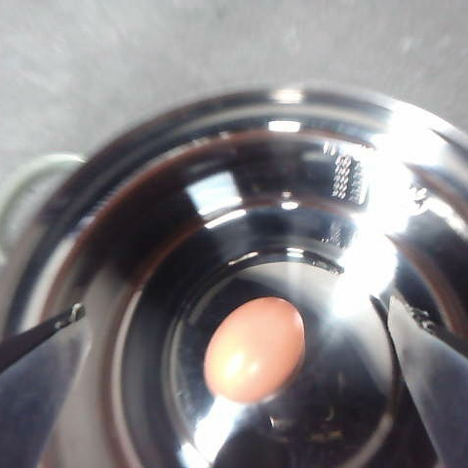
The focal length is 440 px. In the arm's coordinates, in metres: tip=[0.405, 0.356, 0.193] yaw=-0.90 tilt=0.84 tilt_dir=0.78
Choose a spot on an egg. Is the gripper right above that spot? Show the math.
Egg: pixel (254, 349)
Spot straight below the gripper: (261, 365)
Offset right in the picture: about -0.004 m
Offset up in the picture: about 0.007 m
Picture right, in the arm's axes = (cos(yaw), sin(yaw)) = (cos(-0.90), sin(-0.90)) = (0.622, -0.783)
Picture up, in the arm's axes = (-sin(yaw), cos(yaw)) = (0.783, 0.622)
Move = offset right * picture right + offset up * picture up = -0.004 * (0.622, -0.783) + 0.007 * (0.783, 0.622) = (0.003, 0.007) m
Target = tip + move = (0.405, 0.356) + (0.003, 0.007) = (0.408, 0.363) m
Distance to move = sqrt(0.003^2 + 0.007^2) = 0.008 m
Lined up (within 0.02 m)? 0.008 < 0.02, so yes
